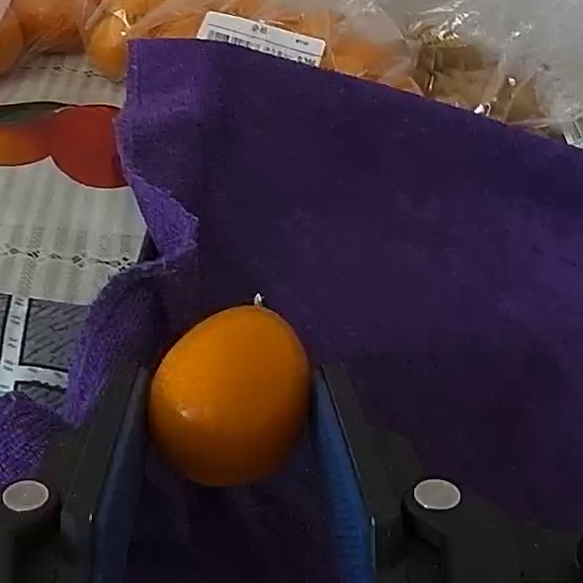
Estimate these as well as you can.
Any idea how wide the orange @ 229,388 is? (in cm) 3 cm
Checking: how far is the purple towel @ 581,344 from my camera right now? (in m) 0.21 m
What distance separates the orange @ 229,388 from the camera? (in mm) 105 mm
